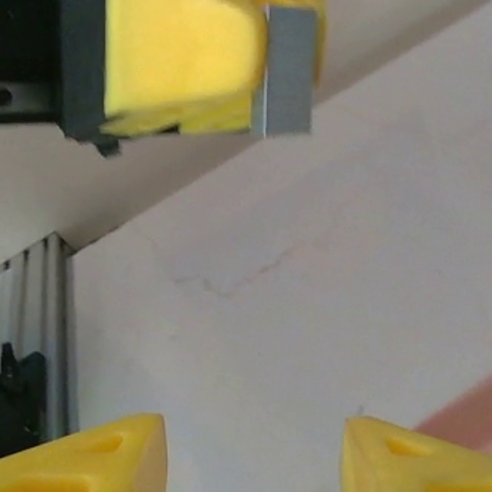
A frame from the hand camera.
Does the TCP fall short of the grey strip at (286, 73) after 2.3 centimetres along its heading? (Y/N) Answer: Y
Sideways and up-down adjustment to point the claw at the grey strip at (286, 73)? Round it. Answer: Right: 1 centimetre, up: 5 centimetres
